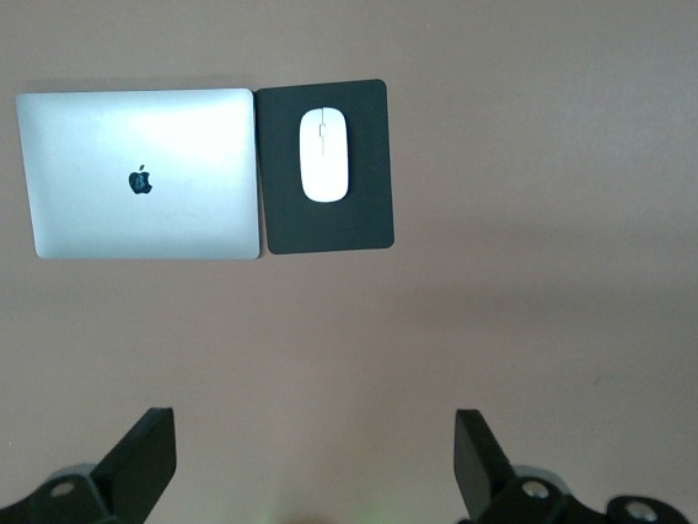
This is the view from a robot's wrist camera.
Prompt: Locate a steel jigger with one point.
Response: I can't answer that: there isn't a steel jigger in the photo.

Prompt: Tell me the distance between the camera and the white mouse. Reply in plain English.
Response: I'd estimate 0.586 m.

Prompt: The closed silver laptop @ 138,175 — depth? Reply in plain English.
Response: Somewhere near 0.599 m.

